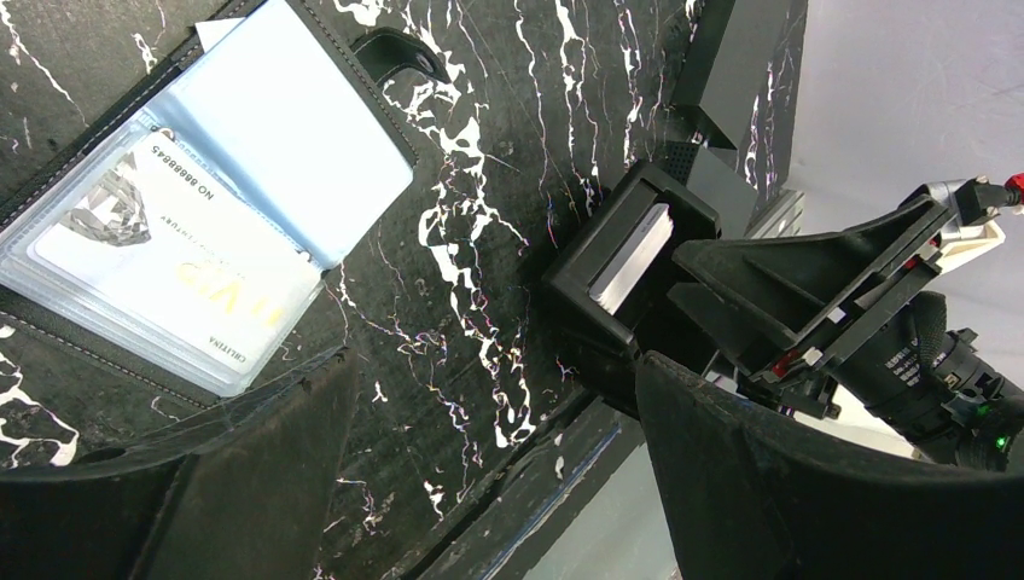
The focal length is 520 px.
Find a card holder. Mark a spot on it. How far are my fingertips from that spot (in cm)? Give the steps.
Where the fingertips would meet: pixel (494, 357), depth ~ 14.9 cm
Card holder: pixel (172, 244), depth ~ 18.6 cm
Ahead = object depth - fingertip depth = 18.6 - 14.9 = 3.7 cm
Right of the fingertips ~ -11.6 cm
Down from the fingertips ~ -3.6 cm
Distance = sqrt(ahead**2 + right**2 + down**2) = sqrt(3.7**2 + (-11.6)**2 + (-3.6)**2) = 12.7 cm
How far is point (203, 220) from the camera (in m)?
0.192
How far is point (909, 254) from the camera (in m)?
0.249
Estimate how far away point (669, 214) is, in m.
0.370
